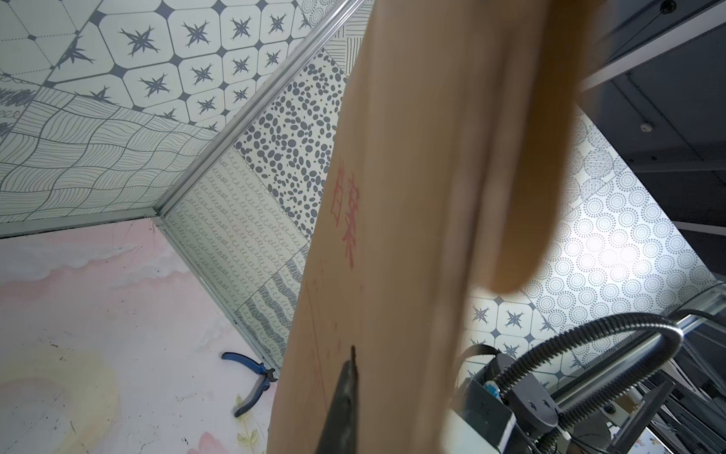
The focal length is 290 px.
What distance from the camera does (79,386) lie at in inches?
17.01

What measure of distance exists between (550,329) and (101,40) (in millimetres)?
996

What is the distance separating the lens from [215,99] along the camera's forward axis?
630mm

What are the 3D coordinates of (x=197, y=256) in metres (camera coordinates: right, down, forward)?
(-0.476, 0.076, 0.831)

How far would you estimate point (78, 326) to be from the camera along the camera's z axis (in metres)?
0.475

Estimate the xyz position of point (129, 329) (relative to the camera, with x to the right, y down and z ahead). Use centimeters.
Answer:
(-42.9, 17.5, 53.5)

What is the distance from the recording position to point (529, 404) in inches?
9.29

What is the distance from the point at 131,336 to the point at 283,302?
345 mm

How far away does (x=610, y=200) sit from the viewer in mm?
657

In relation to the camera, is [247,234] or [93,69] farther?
[247,234]

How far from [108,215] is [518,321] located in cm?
100.4

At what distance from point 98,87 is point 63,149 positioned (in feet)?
0.408

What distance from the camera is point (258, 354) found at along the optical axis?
2.530 feet

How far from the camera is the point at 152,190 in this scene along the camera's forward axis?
0.733m

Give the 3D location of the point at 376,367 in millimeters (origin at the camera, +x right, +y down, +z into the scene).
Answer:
(3, 33, 75)

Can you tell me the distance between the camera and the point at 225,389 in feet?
2.018

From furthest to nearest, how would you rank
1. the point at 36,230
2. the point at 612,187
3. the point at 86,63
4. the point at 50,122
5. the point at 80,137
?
the point at 612,187 > the point at 36,230 > the point at 80,137 > the point at 50,122 > the point at 86,63

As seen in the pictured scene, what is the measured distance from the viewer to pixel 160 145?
0.619 meters

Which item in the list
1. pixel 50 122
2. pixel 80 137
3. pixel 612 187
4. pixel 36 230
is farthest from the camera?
pixel 612 187

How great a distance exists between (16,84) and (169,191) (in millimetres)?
456

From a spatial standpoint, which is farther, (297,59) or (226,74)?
(297,59)

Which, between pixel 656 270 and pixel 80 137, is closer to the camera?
pixel 80 137

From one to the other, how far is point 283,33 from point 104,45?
0.338 metres
